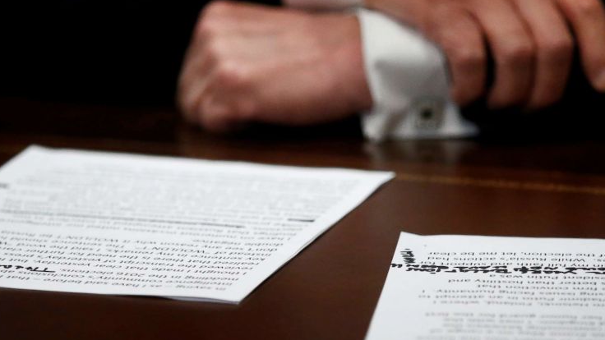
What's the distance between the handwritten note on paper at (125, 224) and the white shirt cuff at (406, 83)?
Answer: It's about 0.280 metres.
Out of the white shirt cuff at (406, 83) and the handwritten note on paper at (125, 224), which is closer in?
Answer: The nearer one is the handwritten note on paper.
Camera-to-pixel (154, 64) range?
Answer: Approximately 1.147 metres.
